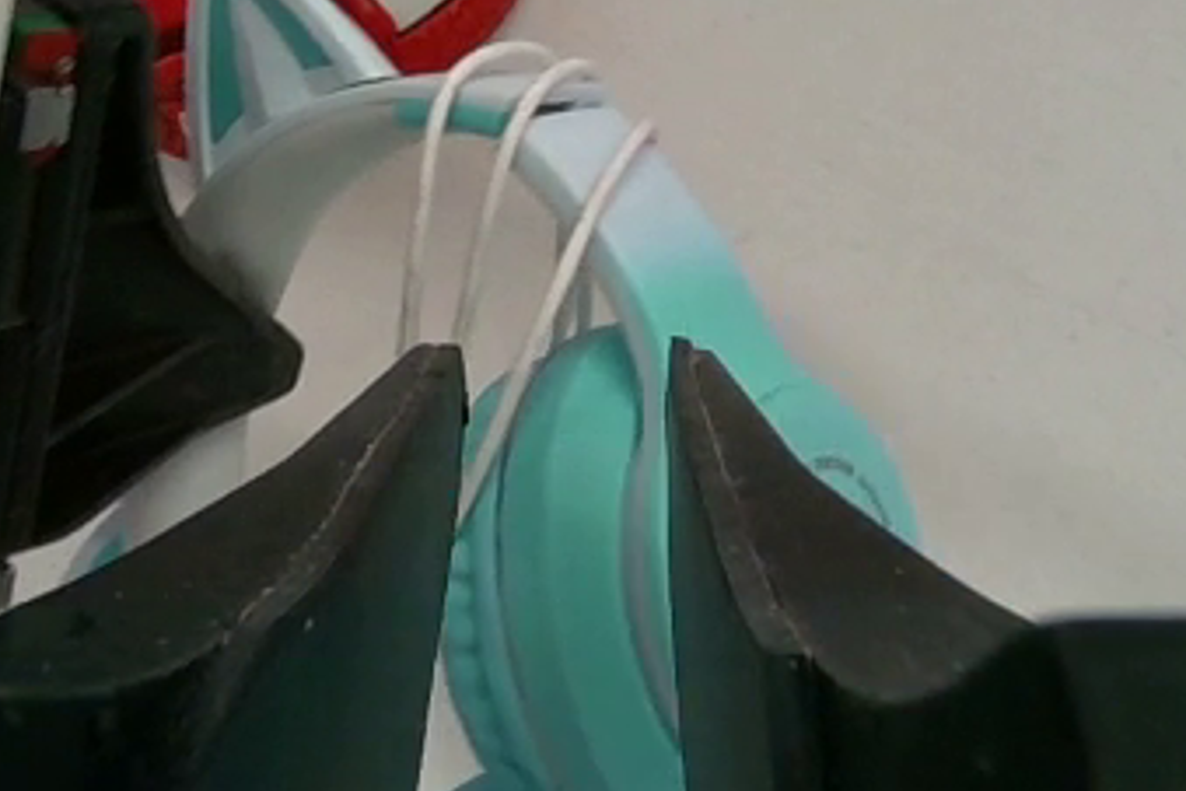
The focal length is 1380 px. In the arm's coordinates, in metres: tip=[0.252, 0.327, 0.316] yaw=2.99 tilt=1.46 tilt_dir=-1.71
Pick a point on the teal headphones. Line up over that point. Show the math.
Teal headphones: pixel (558, 603)
Going straight down, the gripper lands at: (620, 562)
Offset right in the picture: about -0.008 m
Offset up in the picture: about -0.006 m
Picture right, in the arm's axes = (cos(yaw), sin(yaw)) = (cos(2.99), sin(2.99)) = (-0.989, 0.151)
Picture up, in the arm's axes = (-sin(yaw), cos(yaw)) = (-0.151, -0.989)
Move = offset right * picture right + offset up * picture up = -0.008 * (-0.989, 0.151) + (-0.006) * (-0.151, -0.989) = (0.009, 0.005) m
Goal = tip + move = (0.252, 0.327) + (0.009, 0.005) = (0.261, 0.332) m
Distance to move = sqrt(0.009^2 + 0.005^2) = 0.010 m
Lined up before the move (within 0.02 m)? 0.010 < 0.02, so yes
